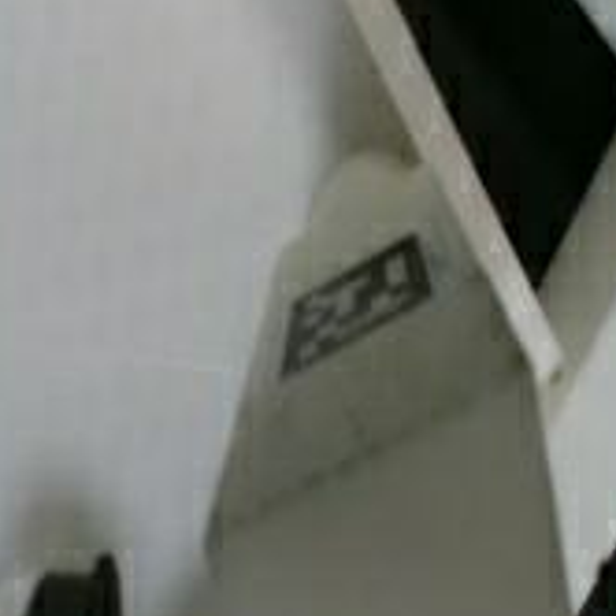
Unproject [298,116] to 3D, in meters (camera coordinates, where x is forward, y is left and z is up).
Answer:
(0.131, 0.002, 0.024)

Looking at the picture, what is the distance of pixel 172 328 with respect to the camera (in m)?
0.141

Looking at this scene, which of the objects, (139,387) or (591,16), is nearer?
(591,16)

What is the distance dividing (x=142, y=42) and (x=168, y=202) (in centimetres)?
2.1

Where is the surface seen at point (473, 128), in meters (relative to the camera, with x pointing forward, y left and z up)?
(0.129, -0.037, 0.022)

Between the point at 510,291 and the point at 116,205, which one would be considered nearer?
the point at 510,291

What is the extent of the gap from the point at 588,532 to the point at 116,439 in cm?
10.8

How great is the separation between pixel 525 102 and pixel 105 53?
3.66 inches

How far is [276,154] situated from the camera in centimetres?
13.3

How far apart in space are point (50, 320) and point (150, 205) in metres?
0.031

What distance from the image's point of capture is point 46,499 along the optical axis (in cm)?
15.1

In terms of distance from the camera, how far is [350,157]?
131 mm

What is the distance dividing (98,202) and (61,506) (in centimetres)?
4.7

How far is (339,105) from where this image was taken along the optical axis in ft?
0.426

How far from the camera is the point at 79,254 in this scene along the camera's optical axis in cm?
14.0

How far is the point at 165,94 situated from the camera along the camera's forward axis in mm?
133

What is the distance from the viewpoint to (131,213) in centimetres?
13.8

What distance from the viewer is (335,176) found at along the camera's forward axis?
132mm

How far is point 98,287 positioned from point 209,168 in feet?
0.106

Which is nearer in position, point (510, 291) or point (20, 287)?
point (510, 291)

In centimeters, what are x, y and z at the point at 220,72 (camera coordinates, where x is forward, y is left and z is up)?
(13.1, 1.9, 3.0)
